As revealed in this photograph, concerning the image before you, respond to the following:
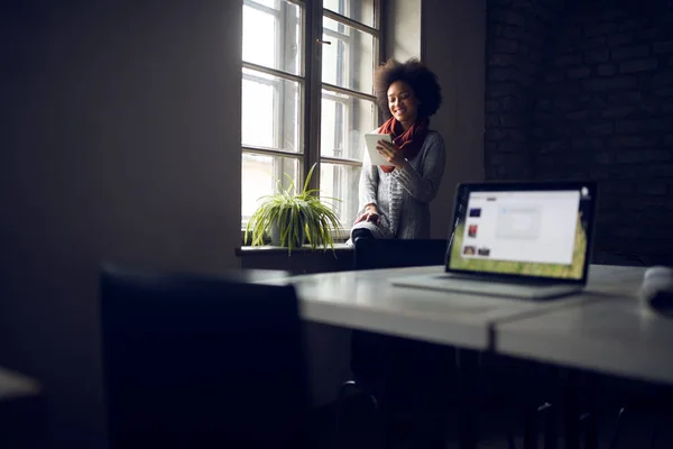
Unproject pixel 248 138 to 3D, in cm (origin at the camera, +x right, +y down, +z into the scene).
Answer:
(-42, -41, 297)

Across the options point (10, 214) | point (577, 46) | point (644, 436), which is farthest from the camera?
point (577, 46)

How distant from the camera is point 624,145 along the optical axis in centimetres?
415

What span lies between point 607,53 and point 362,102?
1.80 metres

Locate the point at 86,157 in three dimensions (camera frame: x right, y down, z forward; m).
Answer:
(-0.85, -0.23, 2.12)

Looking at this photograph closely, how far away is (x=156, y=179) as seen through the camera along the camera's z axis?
7.69ft

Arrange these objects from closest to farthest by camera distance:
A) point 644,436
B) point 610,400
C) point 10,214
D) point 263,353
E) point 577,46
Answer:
1. point 263,353
2. point 10,214
3. point 644,436
4. point 610,400
5. point 577,46

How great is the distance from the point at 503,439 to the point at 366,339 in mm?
989

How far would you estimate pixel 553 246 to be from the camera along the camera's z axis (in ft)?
4.66

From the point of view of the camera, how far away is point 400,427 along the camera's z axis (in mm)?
3020

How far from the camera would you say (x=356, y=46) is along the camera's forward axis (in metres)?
3.74

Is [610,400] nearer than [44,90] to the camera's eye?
No

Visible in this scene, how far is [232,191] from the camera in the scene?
2.64 m

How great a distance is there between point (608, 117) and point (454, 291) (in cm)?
337

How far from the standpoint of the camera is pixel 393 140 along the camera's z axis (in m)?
3.11

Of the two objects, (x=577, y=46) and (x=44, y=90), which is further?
(x=577, y=46)

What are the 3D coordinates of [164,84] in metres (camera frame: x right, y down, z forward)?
(-0.66, -0.53, 2.37)

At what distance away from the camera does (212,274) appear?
771mm

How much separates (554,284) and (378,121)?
2530mm

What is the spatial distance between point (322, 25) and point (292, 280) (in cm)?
215

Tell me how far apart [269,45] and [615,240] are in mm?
2644

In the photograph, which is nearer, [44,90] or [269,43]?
[44,90]

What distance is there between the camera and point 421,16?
3.75 metres
